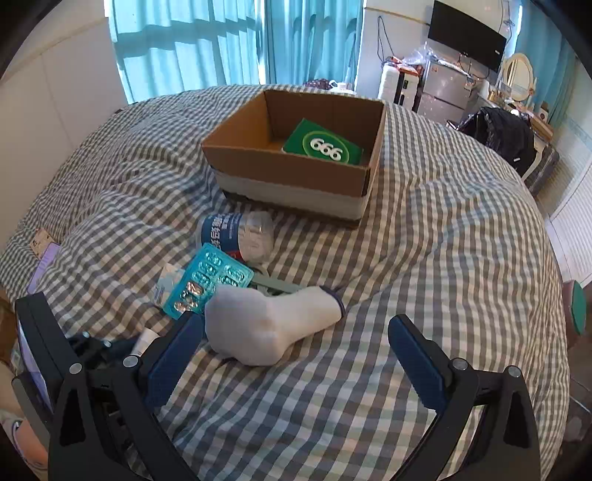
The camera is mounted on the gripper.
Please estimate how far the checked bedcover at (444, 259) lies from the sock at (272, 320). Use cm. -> Straight line: 21.9 centimetres.
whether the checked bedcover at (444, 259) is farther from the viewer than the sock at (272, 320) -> yes
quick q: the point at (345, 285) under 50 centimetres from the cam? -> yes
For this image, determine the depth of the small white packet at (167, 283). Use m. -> I'd say 0.229 metres.
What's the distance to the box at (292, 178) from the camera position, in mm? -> About 255 millimetres.
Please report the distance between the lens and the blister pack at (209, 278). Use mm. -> Roughly 242 millimetres.
